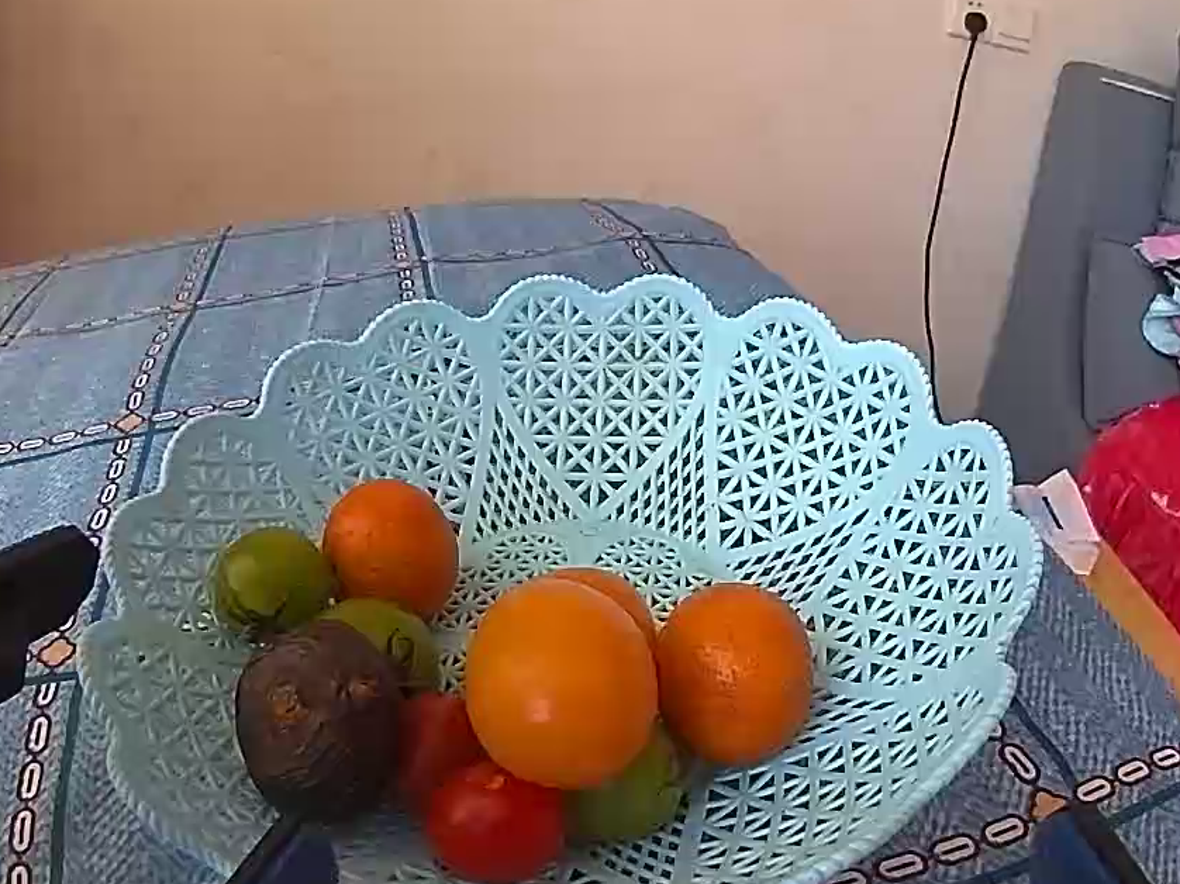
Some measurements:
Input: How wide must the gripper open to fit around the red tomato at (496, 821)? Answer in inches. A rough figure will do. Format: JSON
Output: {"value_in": 1}
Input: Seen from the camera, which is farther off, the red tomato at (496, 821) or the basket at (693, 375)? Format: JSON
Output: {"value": "basket"}
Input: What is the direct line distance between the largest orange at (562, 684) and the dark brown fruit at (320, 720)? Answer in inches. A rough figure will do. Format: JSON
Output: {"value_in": 2}
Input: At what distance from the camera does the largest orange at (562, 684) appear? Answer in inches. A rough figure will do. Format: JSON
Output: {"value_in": 6}
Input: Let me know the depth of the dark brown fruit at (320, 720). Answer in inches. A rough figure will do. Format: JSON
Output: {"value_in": 6}
